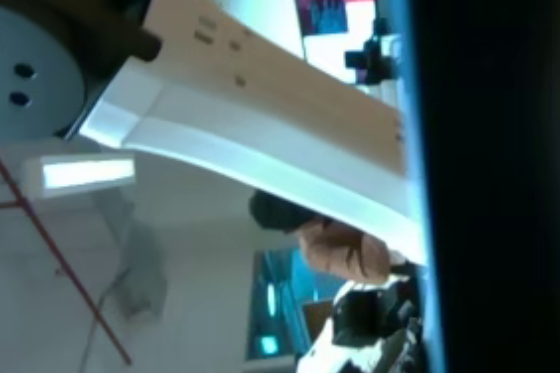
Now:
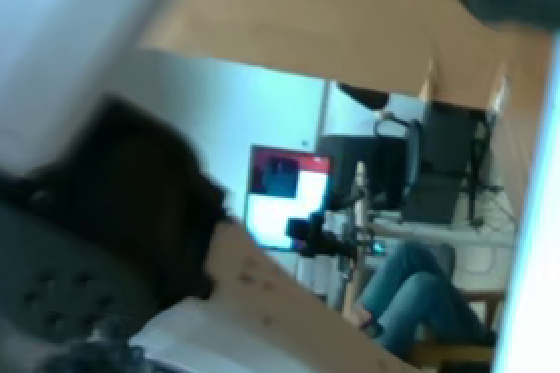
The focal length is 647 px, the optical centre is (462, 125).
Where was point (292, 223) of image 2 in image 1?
[350, 55]
